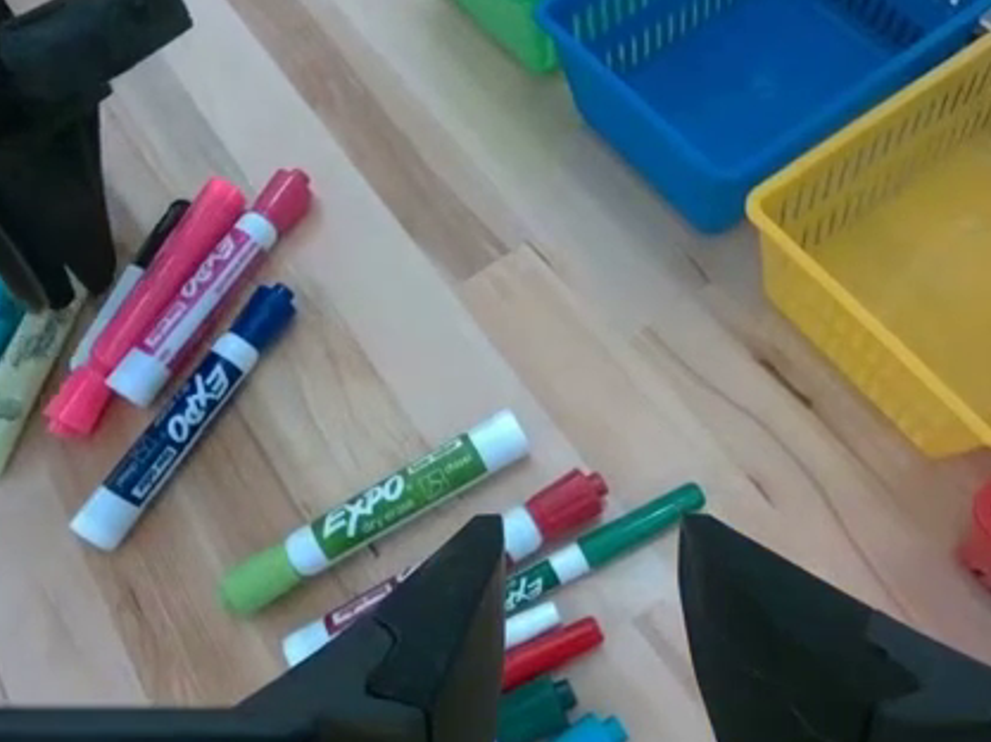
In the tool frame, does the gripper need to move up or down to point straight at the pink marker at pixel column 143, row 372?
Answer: down
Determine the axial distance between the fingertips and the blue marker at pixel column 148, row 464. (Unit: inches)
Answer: 6.5 inches
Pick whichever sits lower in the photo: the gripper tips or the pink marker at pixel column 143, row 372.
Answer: the gripper tips
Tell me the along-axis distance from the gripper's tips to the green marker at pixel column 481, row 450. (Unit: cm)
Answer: 15.7 centimetres
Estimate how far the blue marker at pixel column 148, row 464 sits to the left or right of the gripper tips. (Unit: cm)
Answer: 14.9 centimetres left
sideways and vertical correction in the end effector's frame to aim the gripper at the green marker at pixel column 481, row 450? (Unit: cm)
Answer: 2.4 centimetres left / 5.5 centimetres down
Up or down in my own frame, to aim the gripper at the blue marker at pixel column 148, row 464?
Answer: down
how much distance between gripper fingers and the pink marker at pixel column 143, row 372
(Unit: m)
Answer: 0.251 metres
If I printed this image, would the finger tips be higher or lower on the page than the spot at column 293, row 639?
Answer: higher
